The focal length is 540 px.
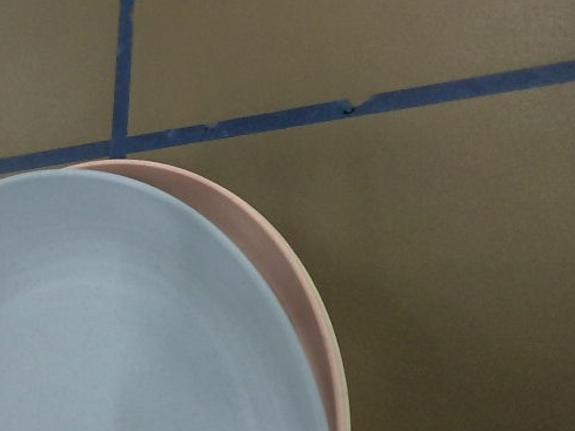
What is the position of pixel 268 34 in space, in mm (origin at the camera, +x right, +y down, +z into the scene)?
(-10, -96, 291)

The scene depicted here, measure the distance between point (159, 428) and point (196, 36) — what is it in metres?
0.208

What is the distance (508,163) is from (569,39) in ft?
0.207

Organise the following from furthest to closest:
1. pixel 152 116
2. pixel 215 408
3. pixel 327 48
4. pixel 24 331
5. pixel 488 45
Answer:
1. pixel 152 116
2. pixel 327 48
3. pixel 488 45
4. pixel 24 331
5. pixel 215 408

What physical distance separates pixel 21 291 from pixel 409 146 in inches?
6.99

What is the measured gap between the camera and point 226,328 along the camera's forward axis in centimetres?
19.7

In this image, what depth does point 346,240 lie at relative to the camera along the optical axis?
0.246 metres

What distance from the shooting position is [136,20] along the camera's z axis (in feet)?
1.065

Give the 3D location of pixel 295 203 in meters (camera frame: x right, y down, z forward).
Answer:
(0.004, -0.006, 0.258)

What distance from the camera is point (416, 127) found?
0.251 meters

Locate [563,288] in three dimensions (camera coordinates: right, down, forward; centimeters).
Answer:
(10.9, 2.9, 21.4)

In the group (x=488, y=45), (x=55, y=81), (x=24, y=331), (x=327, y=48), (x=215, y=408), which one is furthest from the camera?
(x=55, y=81)

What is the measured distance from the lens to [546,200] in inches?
8.86

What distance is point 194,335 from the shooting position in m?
0.203

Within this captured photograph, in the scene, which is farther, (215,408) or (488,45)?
(488,45)

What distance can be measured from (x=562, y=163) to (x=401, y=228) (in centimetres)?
7.1

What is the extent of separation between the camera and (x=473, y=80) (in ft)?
0.816

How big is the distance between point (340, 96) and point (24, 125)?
7.69 inches

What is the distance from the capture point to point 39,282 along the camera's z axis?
0.218m

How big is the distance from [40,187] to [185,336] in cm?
7.8

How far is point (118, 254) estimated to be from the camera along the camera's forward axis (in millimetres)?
209

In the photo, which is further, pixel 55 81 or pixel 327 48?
pixel 55 81

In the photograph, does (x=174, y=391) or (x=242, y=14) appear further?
(x=242, y=14)
